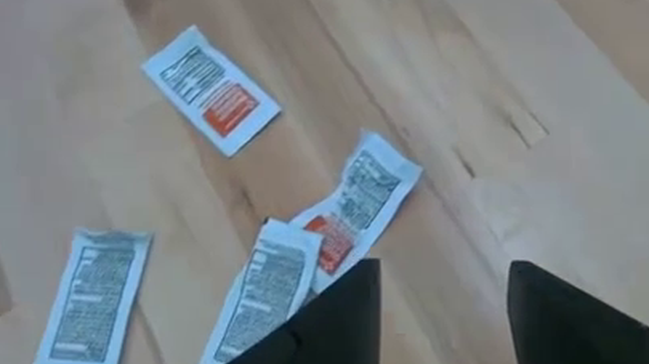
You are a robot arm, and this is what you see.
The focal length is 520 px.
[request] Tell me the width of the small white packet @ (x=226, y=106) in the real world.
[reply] About 30 mm
